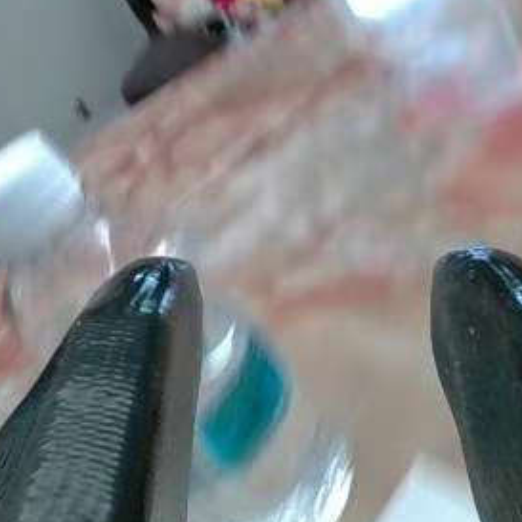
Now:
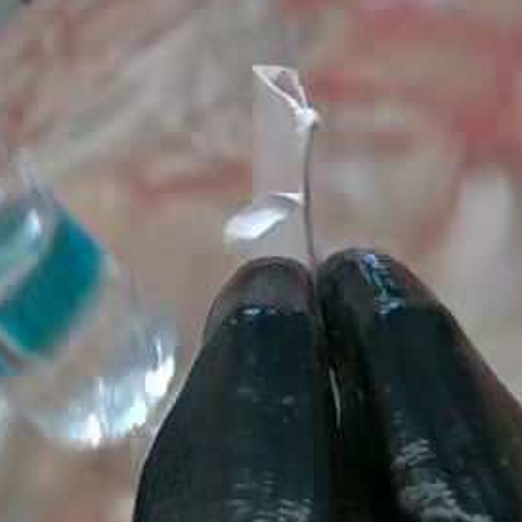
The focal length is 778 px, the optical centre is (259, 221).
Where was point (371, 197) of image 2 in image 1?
out of view
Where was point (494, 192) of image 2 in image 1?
out of view
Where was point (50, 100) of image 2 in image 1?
[154, 211]
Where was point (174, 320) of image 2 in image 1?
[346, 434]
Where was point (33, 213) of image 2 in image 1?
[234, 322]
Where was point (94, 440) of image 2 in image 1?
out of view
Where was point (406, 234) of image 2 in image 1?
out of view
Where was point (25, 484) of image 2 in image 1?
out of view
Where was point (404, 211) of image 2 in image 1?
out of view
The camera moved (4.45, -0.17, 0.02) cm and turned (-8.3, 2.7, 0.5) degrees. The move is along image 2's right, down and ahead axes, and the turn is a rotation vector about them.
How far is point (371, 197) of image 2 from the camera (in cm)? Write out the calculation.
In image 1: out of view, so can't triangulate
Depth: about 26.3 cm
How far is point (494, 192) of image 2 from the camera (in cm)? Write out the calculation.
In image 1: out of view, so can't triangulate
Depth: about 23.3 cm
